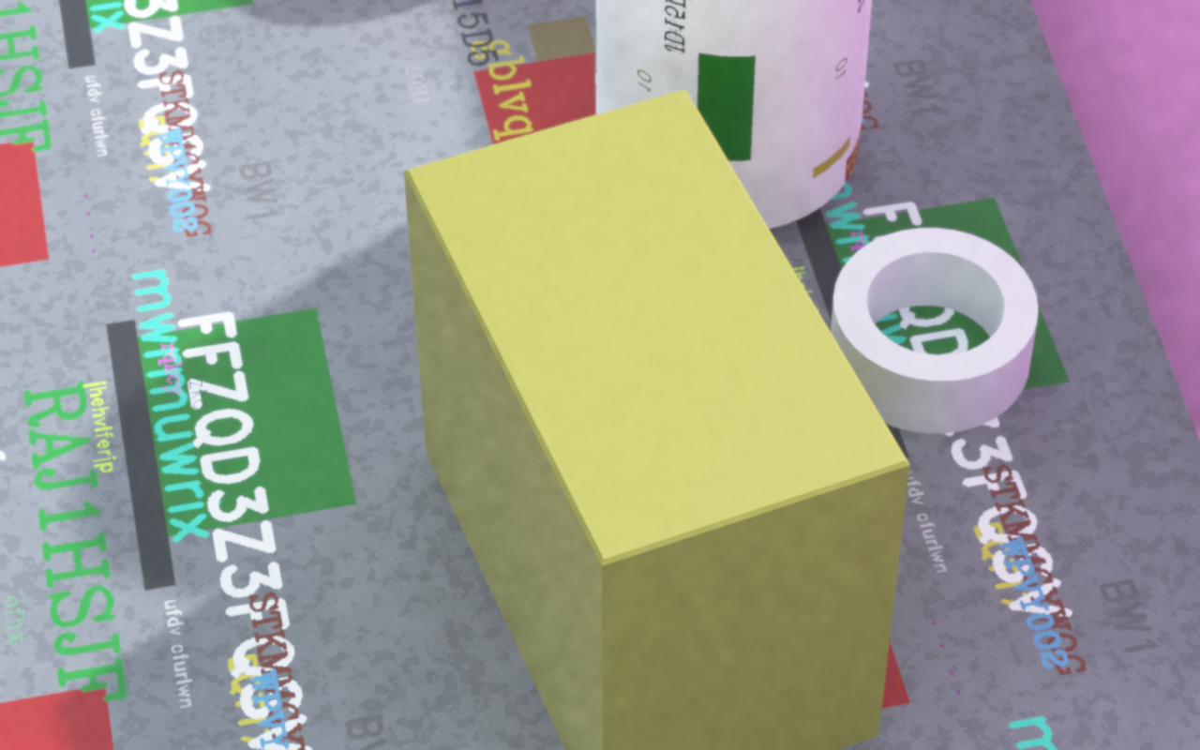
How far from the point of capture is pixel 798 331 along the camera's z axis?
23.69 inches

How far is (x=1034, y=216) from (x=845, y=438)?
18.4 centimetres

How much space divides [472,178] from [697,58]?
3.50 inches

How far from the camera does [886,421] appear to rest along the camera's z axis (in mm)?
708

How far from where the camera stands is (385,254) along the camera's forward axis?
0.744m

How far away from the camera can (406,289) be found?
2.417ft

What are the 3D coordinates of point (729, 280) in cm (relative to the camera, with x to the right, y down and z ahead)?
(2.6, -1.9, 61.1)

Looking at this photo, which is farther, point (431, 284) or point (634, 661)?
point (431, 284)

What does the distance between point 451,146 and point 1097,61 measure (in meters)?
0.162

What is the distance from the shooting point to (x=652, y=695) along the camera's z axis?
1.988ft

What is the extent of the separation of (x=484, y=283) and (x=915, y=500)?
13.5 cm

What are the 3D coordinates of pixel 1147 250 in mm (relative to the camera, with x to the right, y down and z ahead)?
(130, -30, 726)

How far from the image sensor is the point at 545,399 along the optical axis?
591 millimetres

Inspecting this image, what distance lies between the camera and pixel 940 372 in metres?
0.694

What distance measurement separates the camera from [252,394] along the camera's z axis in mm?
716

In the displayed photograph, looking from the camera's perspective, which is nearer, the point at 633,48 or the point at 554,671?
the point at 554,671

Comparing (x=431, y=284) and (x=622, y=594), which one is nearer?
(x=622, y=594)

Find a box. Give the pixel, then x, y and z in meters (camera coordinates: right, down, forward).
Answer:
(653, 440), at (0.010, 0.012, 0.584)
